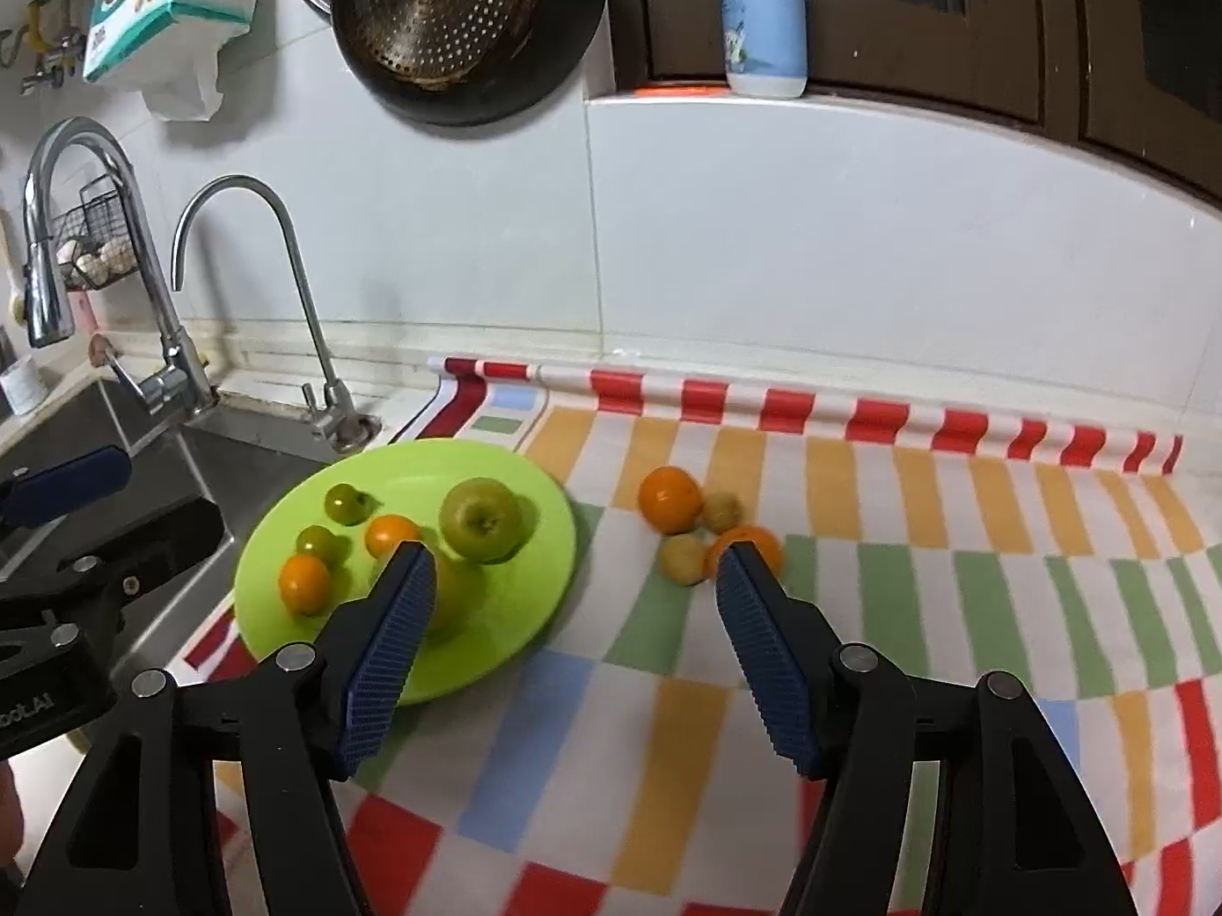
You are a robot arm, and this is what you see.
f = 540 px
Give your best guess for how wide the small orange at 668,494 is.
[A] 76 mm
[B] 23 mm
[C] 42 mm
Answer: [C] 42 mm
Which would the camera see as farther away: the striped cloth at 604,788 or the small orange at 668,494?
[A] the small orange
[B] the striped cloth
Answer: [A] the small orange
